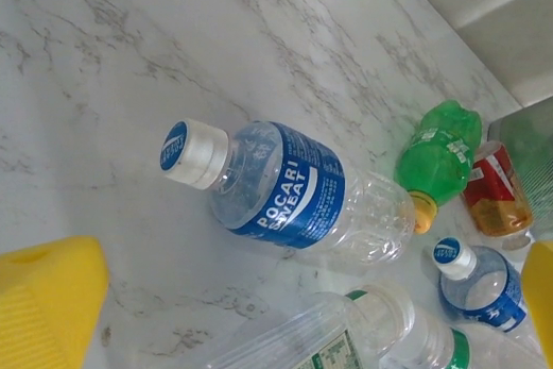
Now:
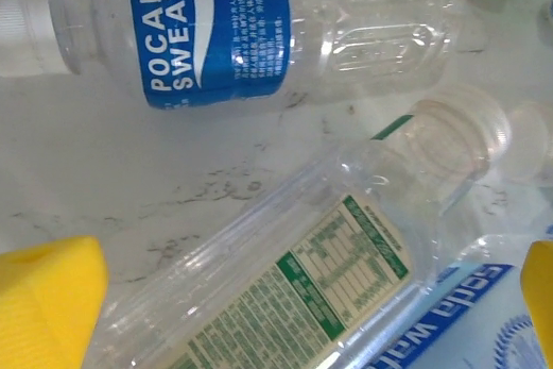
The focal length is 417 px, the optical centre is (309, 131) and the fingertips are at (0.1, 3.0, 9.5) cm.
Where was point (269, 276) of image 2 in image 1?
[307, 365]
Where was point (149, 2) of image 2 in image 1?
[288, 178]
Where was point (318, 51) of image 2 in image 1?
[341, 235]
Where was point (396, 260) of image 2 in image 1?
out of view
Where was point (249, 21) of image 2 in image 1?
[324, 207]
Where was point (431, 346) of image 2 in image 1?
out of view
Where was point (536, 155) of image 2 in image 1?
[418, 344]
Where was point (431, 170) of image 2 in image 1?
[377, 331]
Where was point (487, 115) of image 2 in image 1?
[406, 307]
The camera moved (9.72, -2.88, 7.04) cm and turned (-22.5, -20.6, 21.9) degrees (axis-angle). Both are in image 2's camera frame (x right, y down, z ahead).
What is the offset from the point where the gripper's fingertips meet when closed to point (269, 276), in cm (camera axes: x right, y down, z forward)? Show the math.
Match in image 1: (307, 365)
Lens distortion: small
Corrected for the turn = (307, 365) rotated by (22.5, 20.6, -21.9) degrees = (509, 151)
Parallax in x = 509 - 269 = 240 px
Pixels from centre = 509 - 309 = 200 px
Depth = (focal length · move right - pixels from centre · move ahead) / parallax = (417 · 9.72 - 200 · 7.04) / 240 = (4053.24 - 1408) / 240 = 2645.24 / 240 = 11.0 cm
Right of the camera = (x - centre x) · depth / focal length = (269 - 309) · 11.0 / 417 = -1.1 cm
Down from the camera = (y - centre y) · depth / focal length = (276 - 131) · 11.0 / 417 = 3.8 cm
From the fingertips = (right, down, depth) - fingertips = (-1.1, 3.8, 11.0) - (0.1, 3.0, 9.5) = (-1.2, 0.8, 1.5) cm
If I closed now, would that point be between the fingertips? maybe
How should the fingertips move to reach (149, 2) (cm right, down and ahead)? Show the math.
Match in image 1: (288, 178)
Lens distortion: small
Corrected for the turn = (288, 178) rotated by (22.5, 20.6, -21.9) degrees = (430, -15)
Parallax in x = 430 - 149 = 281 px
Pixels from centre = 430 - 309 = 121 px
Depth = (focal length · move right - pixels from centre · move ahead) / parallax = (417 · 9.72 - 121 · 7.04) / 281 = (4053.24 - 851.84) / 281 = 3201.4 / 281 = 11.4 cm
Right of the camera = (x - centre x) · depth / focal length = (149 - 309) · 11.4 / 417 = -4.4 cm
Down from the camera = (y - centre y) · depth / focal length = (2 - 131) · 11.4 / 417 = -3.5 cm
From the fingertips = (right, down, depth) - fingertips = (-4.4, -3.5, 11.4) - (0.1, 3.0, 9.5) = (-4.5, -6.5, 1.9) cm
If I closed now, would that point be between the fingertips? no
